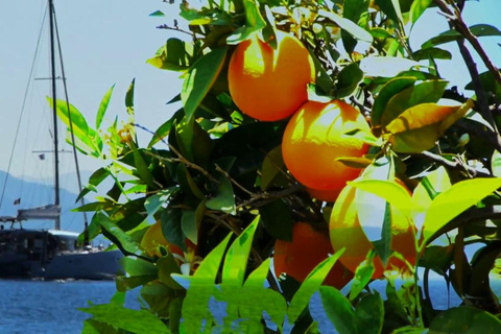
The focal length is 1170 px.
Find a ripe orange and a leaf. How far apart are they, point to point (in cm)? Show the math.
Ripe orange: pixel (324, 146), depth ≈ 99.6 cm
Leaf: pixel (423, 126), depth ≈ 95.4 cm
Offset in the image plane ≈ 8.0 cm
Depth offset = 99.6 - 95.4 = 4.2 cm
Distance = √(offset in the image plane² + depth offset²) = √(8.0² + 4.2²) = 9.0 cm
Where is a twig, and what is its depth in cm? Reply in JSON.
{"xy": [452, 164], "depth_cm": 100.0}
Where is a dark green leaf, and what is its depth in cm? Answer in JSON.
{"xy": [201, 79], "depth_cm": 104.2}
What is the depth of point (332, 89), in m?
1.040
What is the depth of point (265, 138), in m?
1.124
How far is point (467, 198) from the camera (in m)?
0.827
